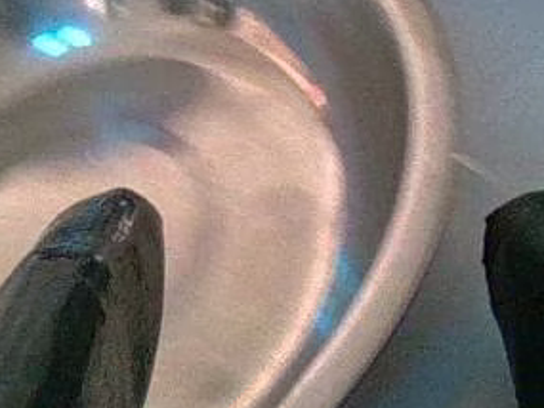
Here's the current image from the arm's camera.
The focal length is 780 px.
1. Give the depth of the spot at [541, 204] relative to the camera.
About 4 inches
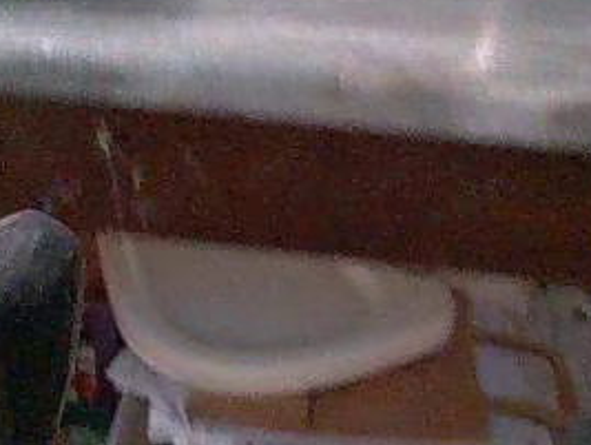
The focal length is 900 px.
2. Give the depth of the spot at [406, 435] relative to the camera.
About 28 inches
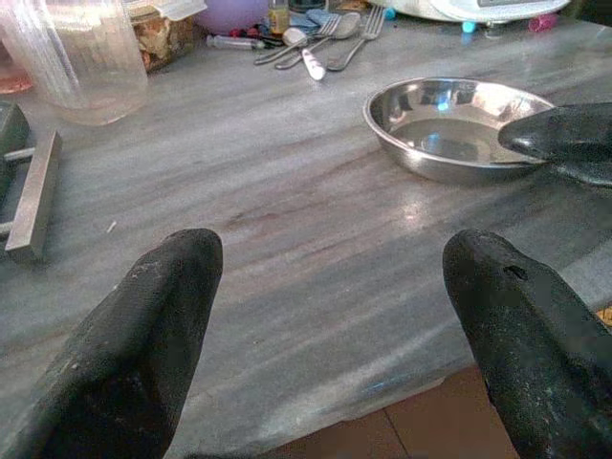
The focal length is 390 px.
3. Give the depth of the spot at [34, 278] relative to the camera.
About 7 inches
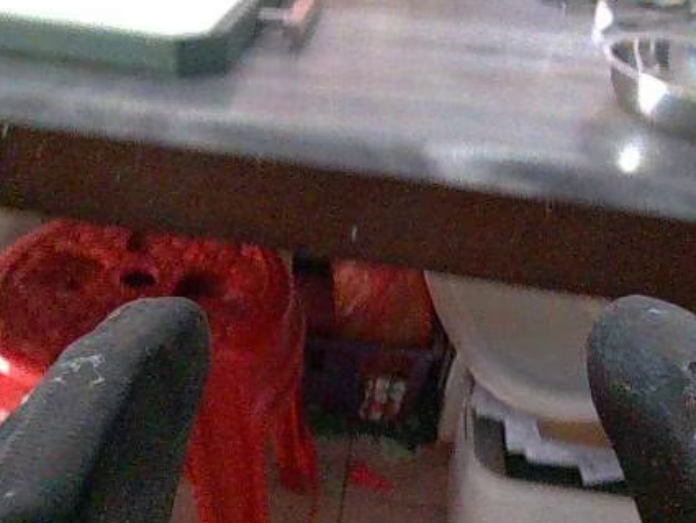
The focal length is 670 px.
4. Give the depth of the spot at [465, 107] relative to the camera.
About 14 inches
